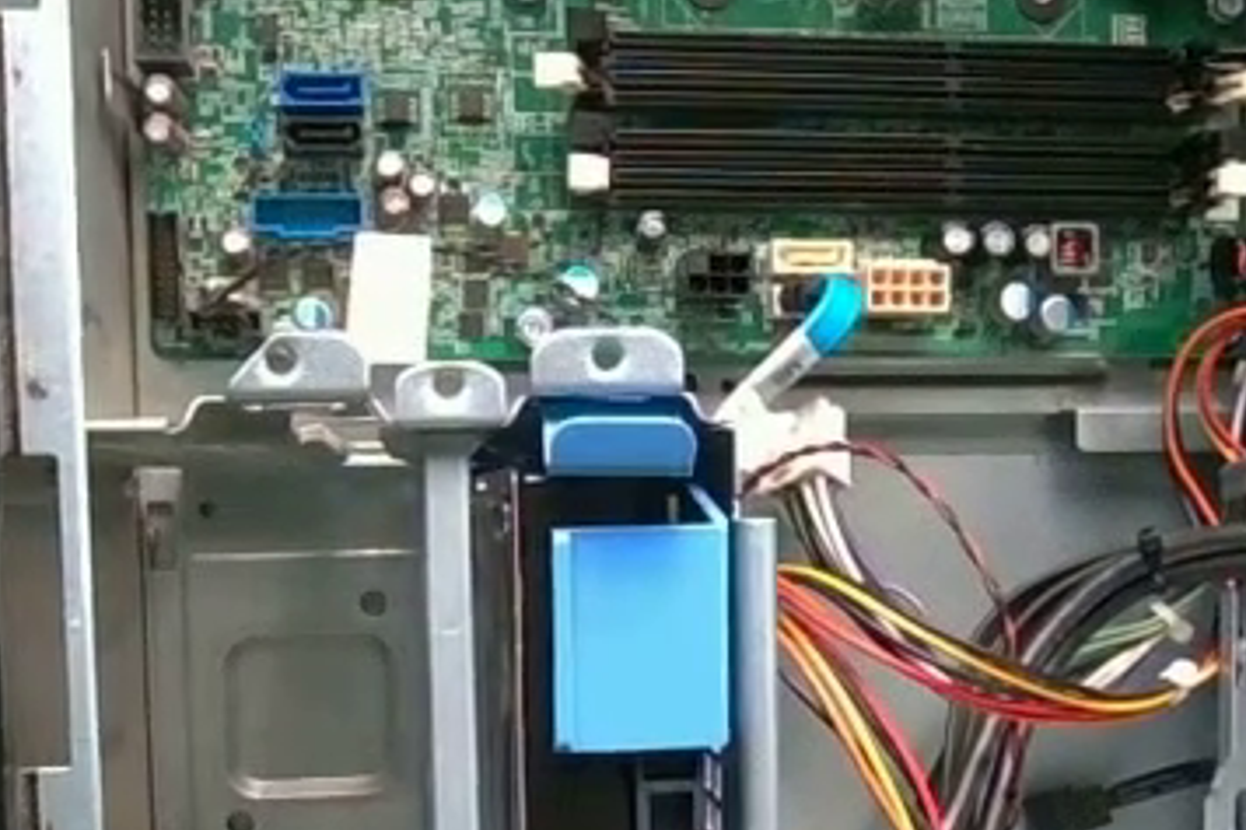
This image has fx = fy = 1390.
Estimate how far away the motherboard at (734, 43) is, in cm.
30.2
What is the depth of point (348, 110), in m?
0.283
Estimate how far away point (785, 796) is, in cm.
31.8
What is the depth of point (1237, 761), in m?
0.278
